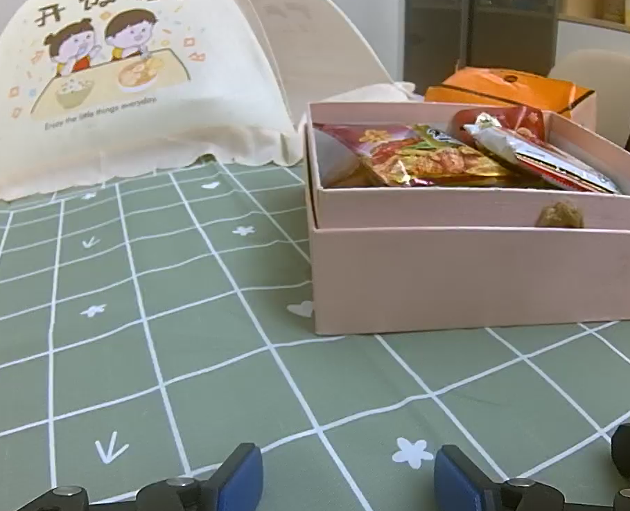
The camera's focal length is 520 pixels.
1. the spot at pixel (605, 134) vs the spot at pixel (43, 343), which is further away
That would be the spot at pixel (605, 134).
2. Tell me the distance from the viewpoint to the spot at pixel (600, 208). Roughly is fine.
Depth: 20cm.
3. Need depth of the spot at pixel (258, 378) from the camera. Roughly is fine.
That's 20cm.
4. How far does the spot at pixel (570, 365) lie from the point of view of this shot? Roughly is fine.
It's 20cm away.
